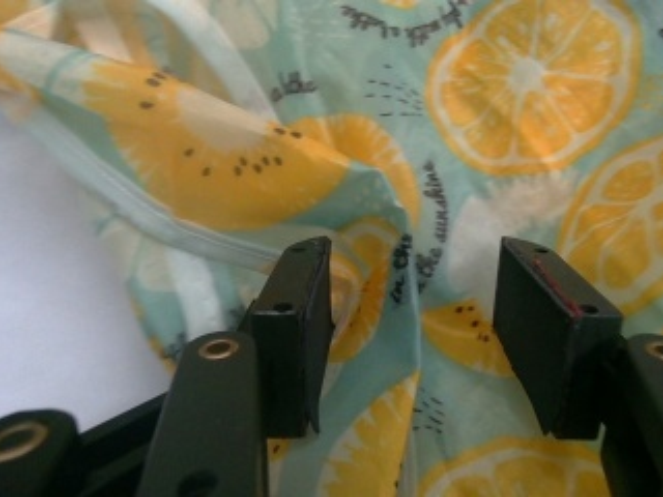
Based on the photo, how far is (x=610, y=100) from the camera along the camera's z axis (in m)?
0.141

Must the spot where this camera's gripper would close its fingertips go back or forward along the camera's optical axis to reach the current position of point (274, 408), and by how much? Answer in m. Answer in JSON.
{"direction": "back", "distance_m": 0.031}

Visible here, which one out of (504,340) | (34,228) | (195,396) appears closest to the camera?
(195,396)

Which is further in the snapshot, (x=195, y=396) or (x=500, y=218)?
(x=500, y=218)

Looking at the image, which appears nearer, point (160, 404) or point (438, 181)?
point (160, 404)

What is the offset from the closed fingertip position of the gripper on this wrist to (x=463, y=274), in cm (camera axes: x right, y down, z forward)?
(2.0, 0.1, 2.1)

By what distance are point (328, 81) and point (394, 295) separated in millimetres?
80

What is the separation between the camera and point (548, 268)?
0.297 feet

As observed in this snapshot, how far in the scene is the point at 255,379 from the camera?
2.63 inches

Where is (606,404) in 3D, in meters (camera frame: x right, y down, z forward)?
(0.047, 0.027, 0.074)

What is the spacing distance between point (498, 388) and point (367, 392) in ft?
0.117

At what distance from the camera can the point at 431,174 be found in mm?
144

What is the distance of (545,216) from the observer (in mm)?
139

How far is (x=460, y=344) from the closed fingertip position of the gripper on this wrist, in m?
0.030

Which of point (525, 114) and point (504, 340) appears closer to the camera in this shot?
point (504, 340)

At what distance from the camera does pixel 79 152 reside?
0.118 m

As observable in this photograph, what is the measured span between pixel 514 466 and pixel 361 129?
108 millimetres

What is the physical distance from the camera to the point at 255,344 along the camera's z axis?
2.97 inches

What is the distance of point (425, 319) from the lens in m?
0.129

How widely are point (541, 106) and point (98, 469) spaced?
0.153m

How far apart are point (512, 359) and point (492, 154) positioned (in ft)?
0.245

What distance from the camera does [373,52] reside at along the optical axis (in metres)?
0.154

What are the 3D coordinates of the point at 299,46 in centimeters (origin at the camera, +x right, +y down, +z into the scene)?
(-1.1, -7.0, 15.6)

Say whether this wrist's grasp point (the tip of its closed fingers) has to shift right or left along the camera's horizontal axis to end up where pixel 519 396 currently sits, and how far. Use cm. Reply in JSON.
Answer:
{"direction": "right", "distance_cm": 2.8}

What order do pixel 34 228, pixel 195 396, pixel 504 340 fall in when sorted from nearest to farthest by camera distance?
pixel 195 396
pixel 504 340
pixel 34 228

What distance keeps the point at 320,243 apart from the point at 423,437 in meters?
0.057

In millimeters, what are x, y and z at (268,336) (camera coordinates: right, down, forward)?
(-11, 15, 78)
